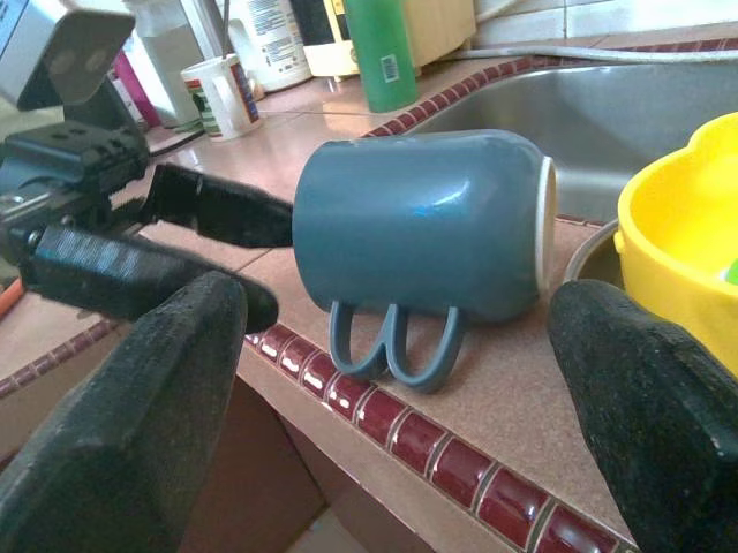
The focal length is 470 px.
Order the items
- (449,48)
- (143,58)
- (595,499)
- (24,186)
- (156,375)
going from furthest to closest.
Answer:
(143,58) > (449,48) > (24,186) > (595,499) > (156,375)

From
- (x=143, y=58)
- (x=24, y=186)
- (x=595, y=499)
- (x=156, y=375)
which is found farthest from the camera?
(x=143, y=58)

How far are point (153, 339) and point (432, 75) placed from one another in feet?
2.00

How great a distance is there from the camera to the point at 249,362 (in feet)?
0.86

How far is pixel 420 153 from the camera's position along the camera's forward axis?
0.596 feet

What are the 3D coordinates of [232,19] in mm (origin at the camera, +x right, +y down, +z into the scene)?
(-229, -417, 765)

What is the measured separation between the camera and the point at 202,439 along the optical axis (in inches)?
2.93

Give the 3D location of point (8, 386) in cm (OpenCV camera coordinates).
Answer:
(-36.9, 11.9, 47.0)

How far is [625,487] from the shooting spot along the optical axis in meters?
0.07

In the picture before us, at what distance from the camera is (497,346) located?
189mm

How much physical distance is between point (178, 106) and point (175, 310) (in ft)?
2.59

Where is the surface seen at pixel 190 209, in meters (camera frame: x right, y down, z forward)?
(-0.083, -0.028, 0.214)

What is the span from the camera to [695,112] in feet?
1.50

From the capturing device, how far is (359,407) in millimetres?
187

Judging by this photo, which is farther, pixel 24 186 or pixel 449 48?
pixel 449 48

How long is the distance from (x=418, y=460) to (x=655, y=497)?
0.10 m

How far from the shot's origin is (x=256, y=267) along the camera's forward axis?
0.30 m

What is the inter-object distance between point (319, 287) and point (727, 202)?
15.8 centimetres

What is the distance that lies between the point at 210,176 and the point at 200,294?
5.72 inches

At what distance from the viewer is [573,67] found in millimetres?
521

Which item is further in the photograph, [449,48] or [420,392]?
[449,48]

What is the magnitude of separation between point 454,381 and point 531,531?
5.9 cm

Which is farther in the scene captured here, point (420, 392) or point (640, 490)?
point (420, 392)
